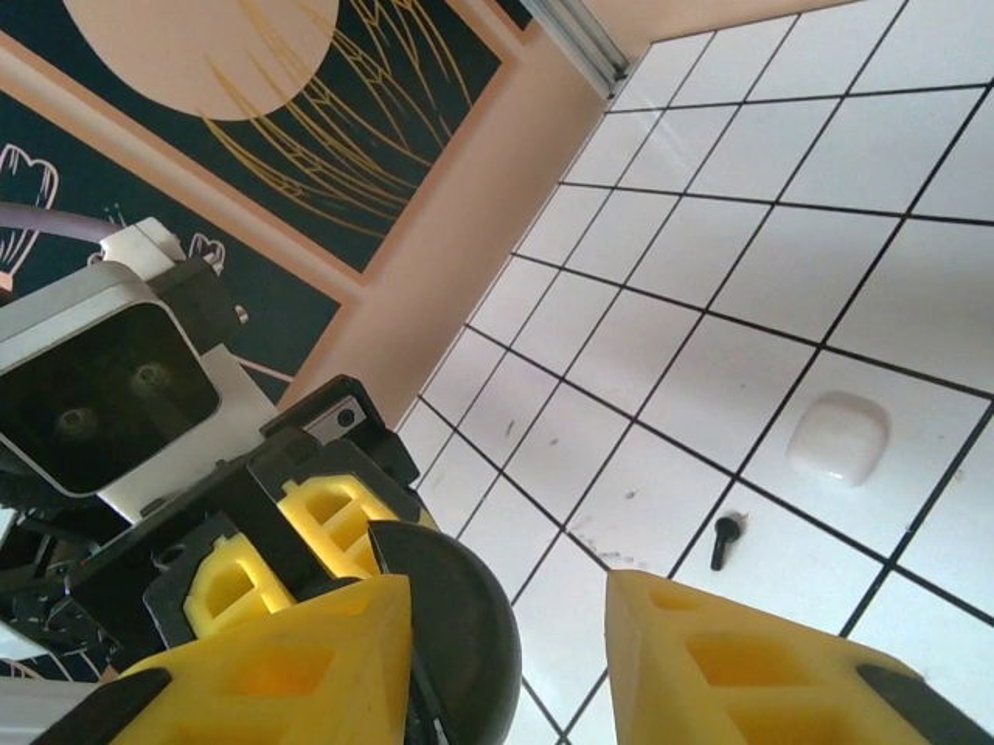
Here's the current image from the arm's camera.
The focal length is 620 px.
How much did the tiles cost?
The photo can't tell us that.
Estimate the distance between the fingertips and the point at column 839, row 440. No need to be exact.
33cm
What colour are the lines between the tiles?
The lines between the tiles are black.
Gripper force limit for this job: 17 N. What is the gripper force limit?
17 N.
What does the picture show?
Yellow gripper fingers are held above a white tiled surface with a small black object and a glossy white rounded piece on it, with robot hardware and a decorated wall to the left.
